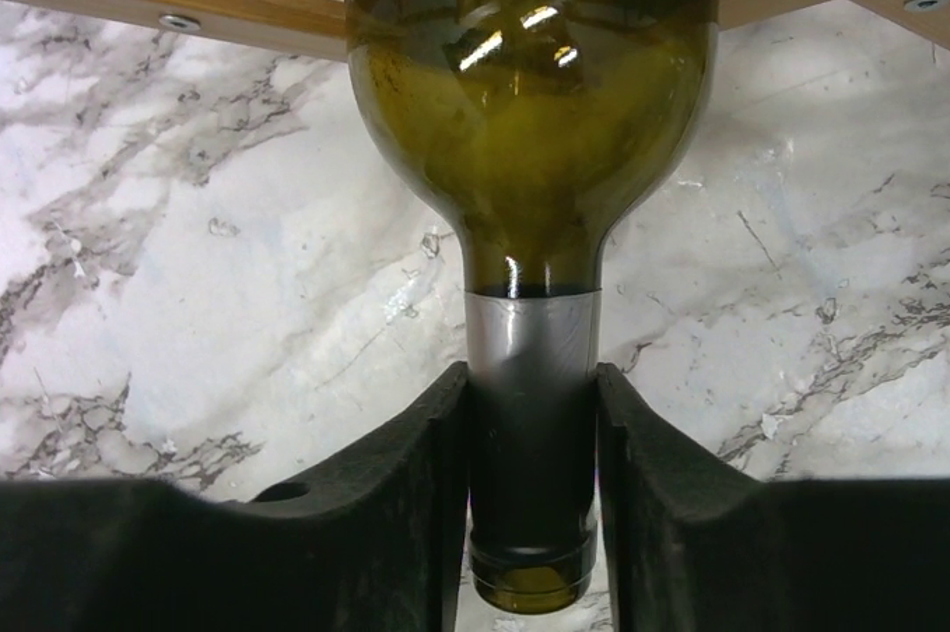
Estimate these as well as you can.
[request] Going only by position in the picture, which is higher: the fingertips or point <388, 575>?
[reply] the fingertips
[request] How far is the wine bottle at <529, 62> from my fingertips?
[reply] 0.075 metres
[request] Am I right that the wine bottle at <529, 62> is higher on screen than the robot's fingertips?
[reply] yes
